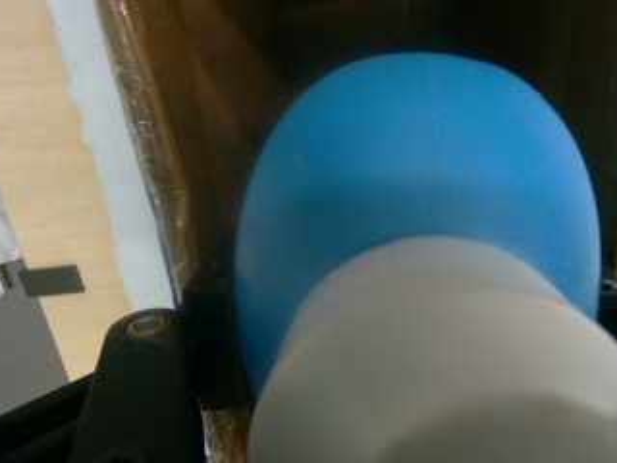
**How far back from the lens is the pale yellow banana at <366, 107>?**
No pale yellow banana visible.

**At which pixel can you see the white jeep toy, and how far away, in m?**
No white jeep toy in this image.

**How far back from the lens is pixel <47, 155>?**
0.288 meters.

